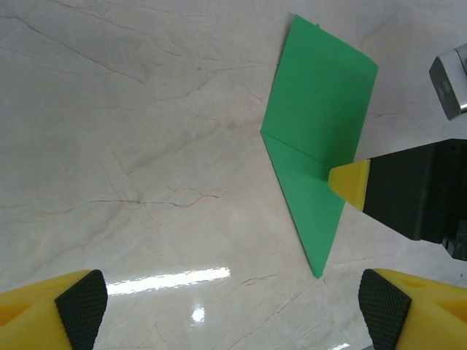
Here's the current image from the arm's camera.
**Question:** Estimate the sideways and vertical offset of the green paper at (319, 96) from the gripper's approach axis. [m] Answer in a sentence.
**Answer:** The sideways and vertical offset from the gripper's axis to the green paper at (319, 96) is 0.074 m right and 0.028 m up.

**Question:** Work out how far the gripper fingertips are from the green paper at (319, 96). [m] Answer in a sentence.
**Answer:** The green paper at (319, 96) lies roughly 0.188 m from the fingertips.

